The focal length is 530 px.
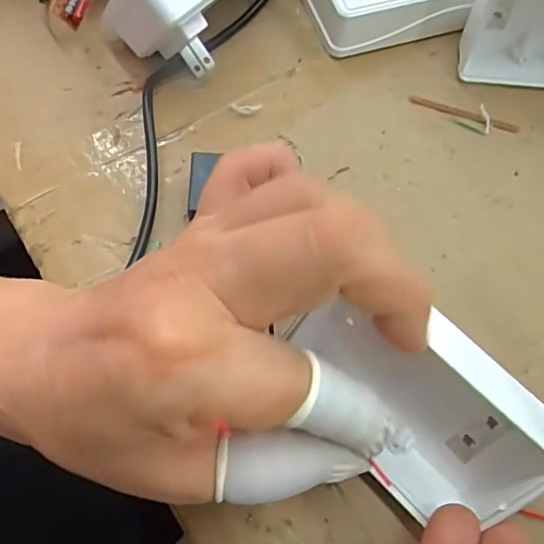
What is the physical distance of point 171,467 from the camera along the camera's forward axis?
14.3 cm

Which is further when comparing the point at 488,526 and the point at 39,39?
the point at 39,39

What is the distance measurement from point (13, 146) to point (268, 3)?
6.11 inches

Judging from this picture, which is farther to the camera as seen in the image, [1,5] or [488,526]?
[1,5]

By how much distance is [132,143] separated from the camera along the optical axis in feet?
0.831

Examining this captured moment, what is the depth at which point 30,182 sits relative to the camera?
9.59 inches

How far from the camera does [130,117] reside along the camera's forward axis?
10.21 inches

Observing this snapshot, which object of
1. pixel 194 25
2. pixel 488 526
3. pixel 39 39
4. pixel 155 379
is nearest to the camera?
pixel 155 379

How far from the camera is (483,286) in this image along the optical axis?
0.758 feet

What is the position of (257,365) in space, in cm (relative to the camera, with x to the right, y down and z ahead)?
(-0.3, 2.3, 12.9)

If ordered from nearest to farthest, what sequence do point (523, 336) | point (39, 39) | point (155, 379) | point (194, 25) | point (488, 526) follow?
point (155, 379)
point (488, 526)
point (523, 336)
point (194, 25)
point (39, 39)

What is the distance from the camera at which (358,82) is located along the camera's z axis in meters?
0.274

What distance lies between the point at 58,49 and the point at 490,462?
0.903 ft

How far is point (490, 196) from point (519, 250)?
0.029 metres

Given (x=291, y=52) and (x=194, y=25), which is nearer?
(x=194, y=25)

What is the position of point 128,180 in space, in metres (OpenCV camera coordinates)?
(-0.066, -0.042, 0.246)

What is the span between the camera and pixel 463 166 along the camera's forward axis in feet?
0.836

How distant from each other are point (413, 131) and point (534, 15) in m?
0.084

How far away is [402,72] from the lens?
27.8 cm

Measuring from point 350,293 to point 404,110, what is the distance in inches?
6.63

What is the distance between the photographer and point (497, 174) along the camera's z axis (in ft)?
0.833

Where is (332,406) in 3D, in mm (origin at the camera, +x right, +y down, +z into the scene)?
(16, 35, 137)

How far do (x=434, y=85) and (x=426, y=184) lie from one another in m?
0.061
